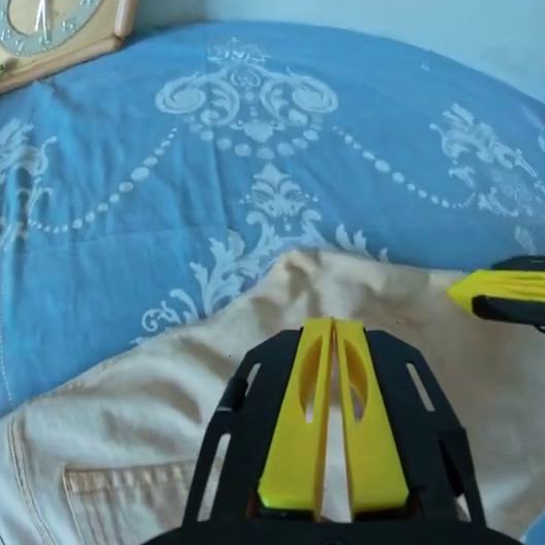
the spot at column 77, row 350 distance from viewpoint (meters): 0.284
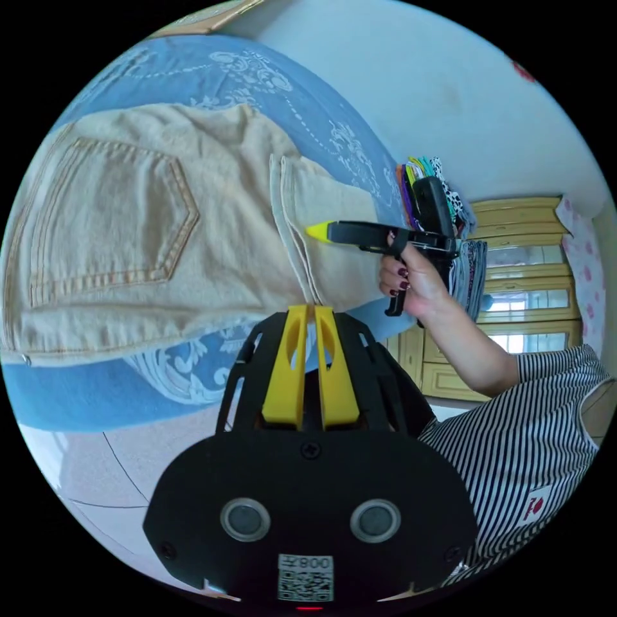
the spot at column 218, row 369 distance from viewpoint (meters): 0.223
